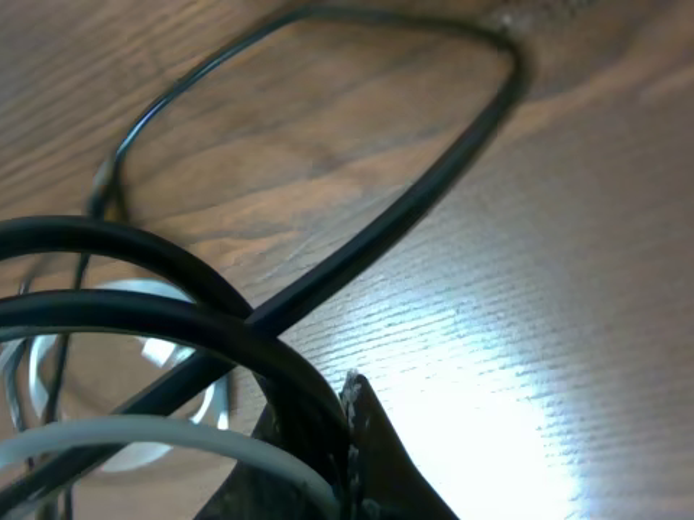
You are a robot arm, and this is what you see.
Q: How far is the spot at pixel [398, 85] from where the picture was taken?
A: In camera coordinates, the spot at pixel [398, 85] has a depth of 7.3 inches.
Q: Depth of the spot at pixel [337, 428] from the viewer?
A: In camera coordinates, the spot at pixel [337, 428] has a depth of 3.1 inches.
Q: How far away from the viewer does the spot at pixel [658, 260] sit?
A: In camera coordinates, the spot at pixel [658, 260] has a depth of 7.3 inches.
